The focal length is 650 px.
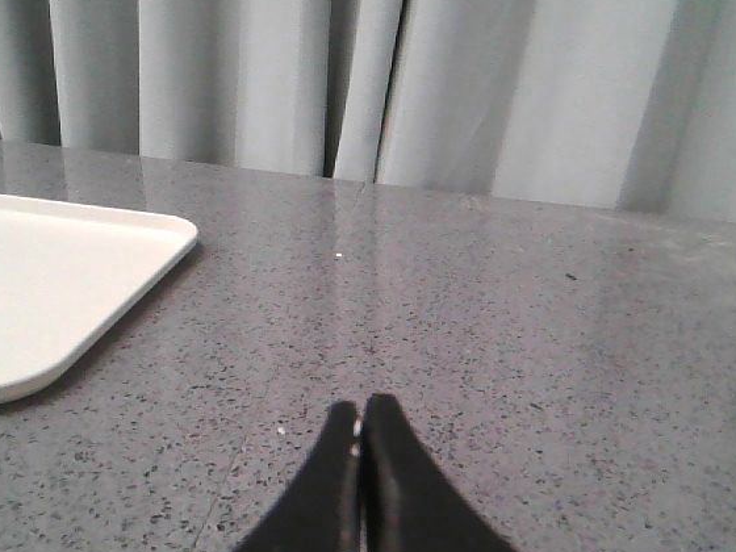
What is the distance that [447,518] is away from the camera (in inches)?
2.97

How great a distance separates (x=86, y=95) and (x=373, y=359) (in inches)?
19.25

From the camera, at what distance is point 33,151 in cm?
62.4

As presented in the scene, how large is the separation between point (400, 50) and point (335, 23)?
6.6 cm

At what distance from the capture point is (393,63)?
60.0 cm

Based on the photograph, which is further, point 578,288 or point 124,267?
point 578,288

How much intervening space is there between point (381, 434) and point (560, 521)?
0.167 meters

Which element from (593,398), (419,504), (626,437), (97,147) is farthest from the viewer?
(97,147)

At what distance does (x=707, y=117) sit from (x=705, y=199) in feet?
0.261

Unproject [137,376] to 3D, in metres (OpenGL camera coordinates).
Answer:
(-0.105, -0.046, -0.294)

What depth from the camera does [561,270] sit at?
46.4 cm

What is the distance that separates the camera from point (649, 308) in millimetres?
417

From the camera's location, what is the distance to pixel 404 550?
0.226 feet

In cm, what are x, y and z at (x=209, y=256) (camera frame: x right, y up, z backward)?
(-10.5, 1.3, -42.8)

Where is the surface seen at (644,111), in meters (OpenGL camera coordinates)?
(0.247, 0.147, -0.583)

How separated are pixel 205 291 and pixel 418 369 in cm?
13.9

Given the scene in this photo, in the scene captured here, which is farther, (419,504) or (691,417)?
(691,417)

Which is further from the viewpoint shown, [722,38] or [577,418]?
[722,38]

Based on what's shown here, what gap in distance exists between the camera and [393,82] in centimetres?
60.3

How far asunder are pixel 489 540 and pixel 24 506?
0.201 m

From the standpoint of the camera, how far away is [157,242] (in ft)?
1.429

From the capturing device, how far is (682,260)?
1.662ft

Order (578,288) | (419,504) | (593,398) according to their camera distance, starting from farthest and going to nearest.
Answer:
(578,288)
(593,398)
(419,504)
